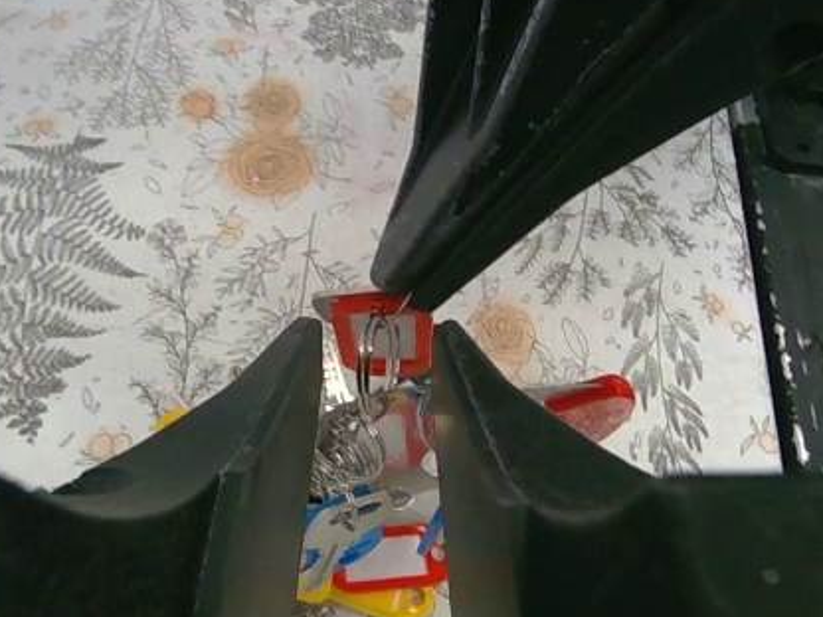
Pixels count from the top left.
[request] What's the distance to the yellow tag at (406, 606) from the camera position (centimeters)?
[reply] It's about 27.0 centimeters away.
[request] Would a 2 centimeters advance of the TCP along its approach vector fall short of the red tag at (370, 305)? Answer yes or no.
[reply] no
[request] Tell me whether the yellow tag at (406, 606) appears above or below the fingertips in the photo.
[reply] In the photo, the yellow tag at (406, 606) is below the fingertips.
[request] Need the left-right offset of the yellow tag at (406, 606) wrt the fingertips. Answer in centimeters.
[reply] Maybe 0.9 centimeters to the right.
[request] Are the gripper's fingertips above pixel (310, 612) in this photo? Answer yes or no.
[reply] Yes.
